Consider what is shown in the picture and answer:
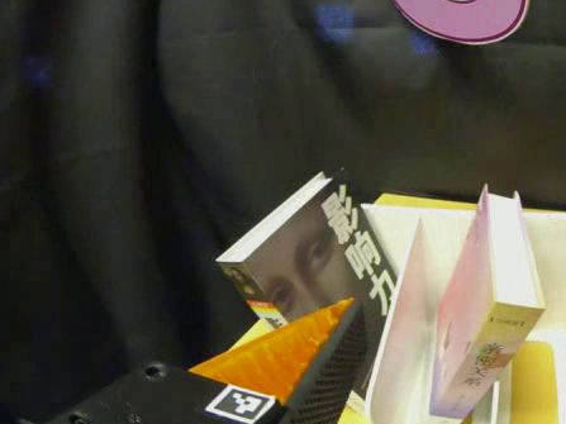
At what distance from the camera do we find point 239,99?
70.2 cm

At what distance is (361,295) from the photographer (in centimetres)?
36.6

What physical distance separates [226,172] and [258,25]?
0.309 meters

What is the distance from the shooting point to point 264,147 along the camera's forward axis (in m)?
0.751

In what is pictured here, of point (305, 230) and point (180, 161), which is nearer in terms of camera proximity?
point (305, 230)

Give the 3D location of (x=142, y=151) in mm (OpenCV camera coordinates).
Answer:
(-261, -102, 696)

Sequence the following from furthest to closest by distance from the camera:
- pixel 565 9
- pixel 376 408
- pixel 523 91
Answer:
pixel 523 91 > pixel 565 9 > pixel 376 408

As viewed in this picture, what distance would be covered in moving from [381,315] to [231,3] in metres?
0.583

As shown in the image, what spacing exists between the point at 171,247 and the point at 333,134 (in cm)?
39.9

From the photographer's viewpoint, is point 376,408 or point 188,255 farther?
point 188,255

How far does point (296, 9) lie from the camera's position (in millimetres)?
603

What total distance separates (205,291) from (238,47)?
533 millimetres

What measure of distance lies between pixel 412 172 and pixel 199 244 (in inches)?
18.04

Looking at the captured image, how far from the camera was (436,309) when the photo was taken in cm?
42.9

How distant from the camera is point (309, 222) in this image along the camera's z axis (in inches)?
12.95

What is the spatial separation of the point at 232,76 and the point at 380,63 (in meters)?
0.263

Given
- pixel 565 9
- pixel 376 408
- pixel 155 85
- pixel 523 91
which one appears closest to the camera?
pixel 376 408

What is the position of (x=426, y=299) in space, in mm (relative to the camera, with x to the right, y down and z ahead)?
(146, 111, 416)

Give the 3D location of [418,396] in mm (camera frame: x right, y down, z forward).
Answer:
(111, 220, 367)

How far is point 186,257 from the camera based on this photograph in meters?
0.805

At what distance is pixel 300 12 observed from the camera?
60.4 centimetres

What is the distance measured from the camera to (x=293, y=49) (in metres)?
0.647

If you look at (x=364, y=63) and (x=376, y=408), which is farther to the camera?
(x=364, y=63)
